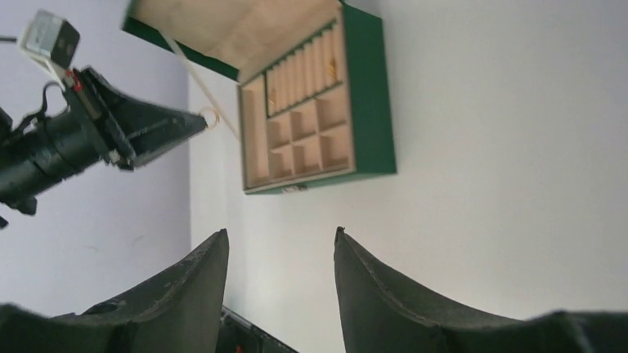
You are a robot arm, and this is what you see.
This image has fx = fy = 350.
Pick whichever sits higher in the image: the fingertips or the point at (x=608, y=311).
the fingertips
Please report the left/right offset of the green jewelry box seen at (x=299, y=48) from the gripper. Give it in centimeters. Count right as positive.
+2.0
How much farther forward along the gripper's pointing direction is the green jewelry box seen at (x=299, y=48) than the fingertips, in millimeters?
310
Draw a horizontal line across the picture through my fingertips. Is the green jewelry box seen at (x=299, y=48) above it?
yes
